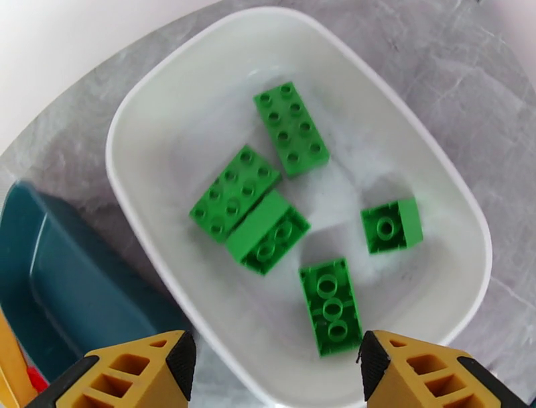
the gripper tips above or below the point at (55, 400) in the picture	above
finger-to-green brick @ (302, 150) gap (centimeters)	12.8
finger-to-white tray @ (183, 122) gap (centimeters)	18.3
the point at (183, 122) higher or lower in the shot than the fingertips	higher
